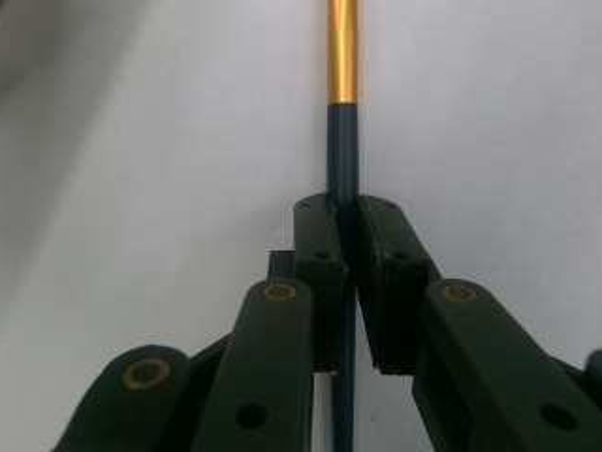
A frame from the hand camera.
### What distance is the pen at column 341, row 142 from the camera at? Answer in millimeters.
Looks like 104 mm.

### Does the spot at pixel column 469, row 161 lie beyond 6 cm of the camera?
yes

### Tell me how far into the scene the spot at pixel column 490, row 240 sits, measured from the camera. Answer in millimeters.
It's roughly 109 mm from the lens.

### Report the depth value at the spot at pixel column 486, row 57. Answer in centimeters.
It's about 10.4 cm away.

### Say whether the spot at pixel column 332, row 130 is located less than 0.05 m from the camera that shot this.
no

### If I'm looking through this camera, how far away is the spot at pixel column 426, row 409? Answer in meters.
Looks like 0.074 m.

